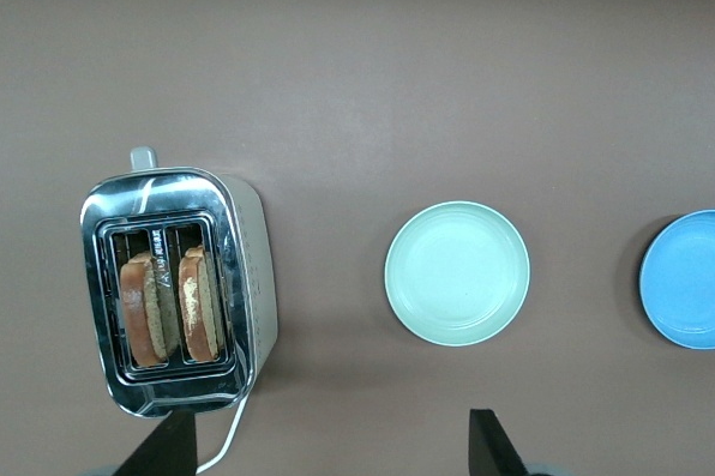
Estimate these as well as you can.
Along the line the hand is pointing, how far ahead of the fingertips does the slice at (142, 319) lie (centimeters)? 24.9 cm
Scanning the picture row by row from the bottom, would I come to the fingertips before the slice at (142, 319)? Yes
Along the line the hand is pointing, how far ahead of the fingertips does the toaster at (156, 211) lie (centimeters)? 28.7 cm
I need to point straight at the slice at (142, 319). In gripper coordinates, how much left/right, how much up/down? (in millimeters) Left 189 mm, down 28 mm
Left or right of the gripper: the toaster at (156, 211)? Left
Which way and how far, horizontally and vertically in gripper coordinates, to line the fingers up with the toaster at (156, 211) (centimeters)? Left 18.9 cm, up 6.8 cm
